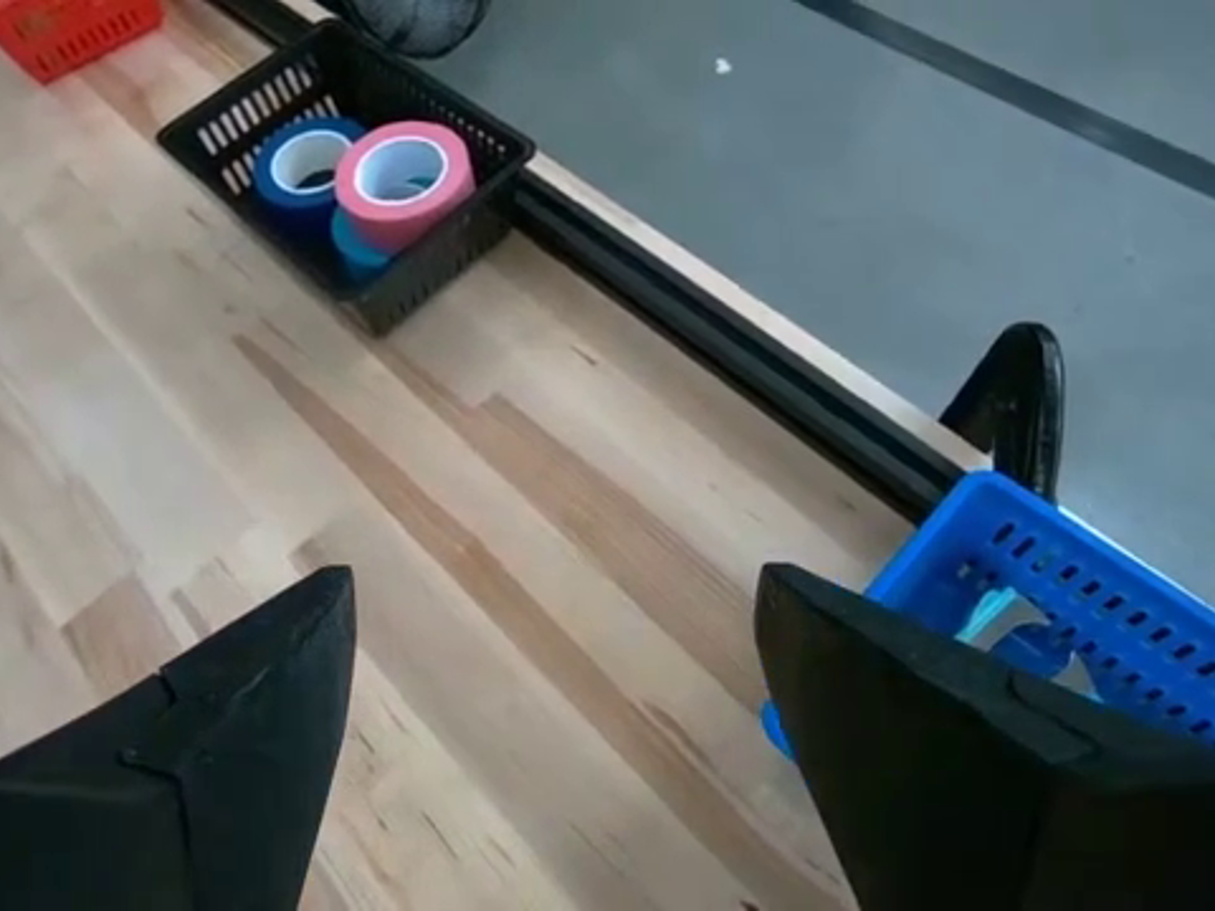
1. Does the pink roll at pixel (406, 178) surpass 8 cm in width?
no
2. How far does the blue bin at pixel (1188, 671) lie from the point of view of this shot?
24.3 cm
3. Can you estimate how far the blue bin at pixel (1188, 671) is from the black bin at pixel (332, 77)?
43.8 cm
